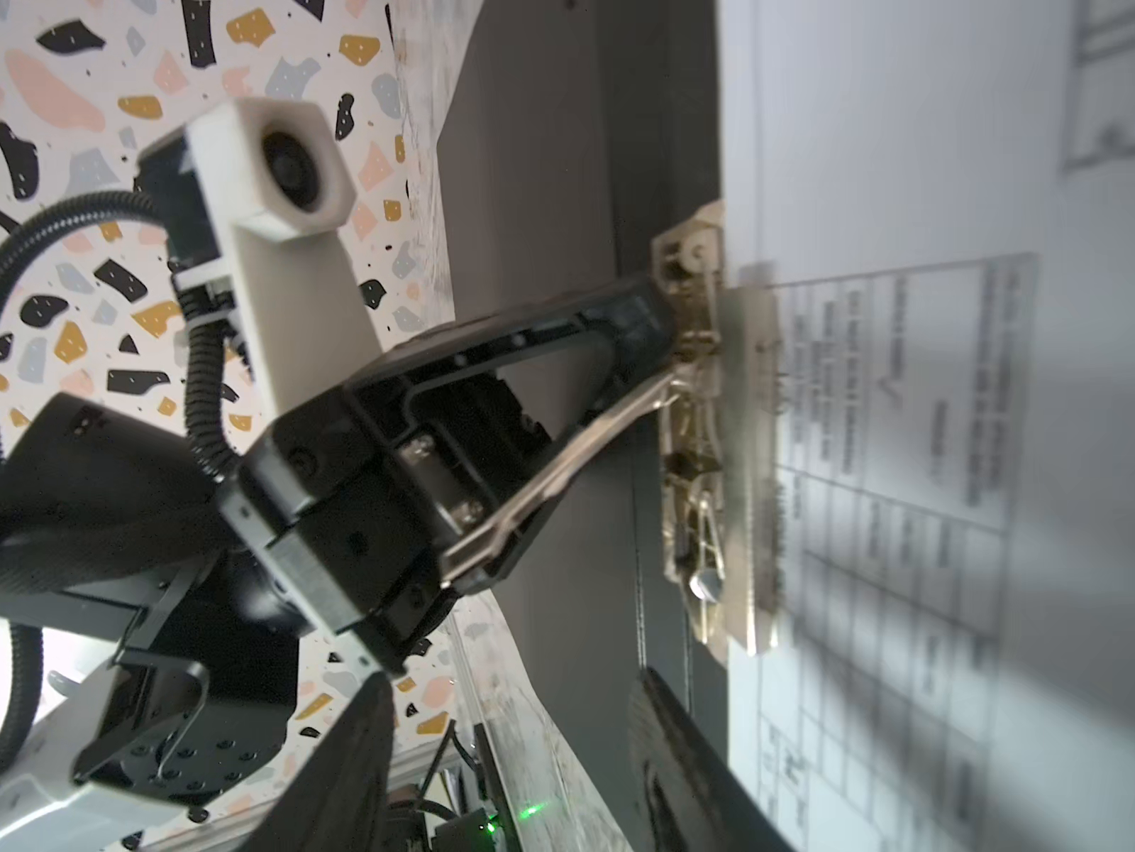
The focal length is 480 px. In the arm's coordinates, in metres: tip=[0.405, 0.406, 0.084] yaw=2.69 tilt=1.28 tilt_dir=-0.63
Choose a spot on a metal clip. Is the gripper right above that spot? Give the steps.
Metal clip: at (697, 456)
Going straight down, the gripper lands at: (726, 635)
Gap right in the image ≈ -0.013 m
Gap up in the image ≈ 0.037 m
Image right, in the arm's axes = (cos(yaw), sin(yaw)) = (cos(2.69), sin(2.69)) = (-0.900, 0.436)
Image up, in the arm's axes = (-sin(yaw), cos(yaw)) = (-0.436, -0.900)
Move = gap right × image right + gap up × image up = -0.013 × (-0.900, 0.436) + 0.037 × (-0.436, -0.900) = (-0.004, -0.039) m
New position = tip + move = (0.405, 0.406) + (-0.004, -0.039) = (0.401, 0.367) m
Distance to move = √((-0.004)² + (-0.039)²) = 0.039 m
Lined up (within 0.02 m)? 0.039 ≥ 0.02, so no
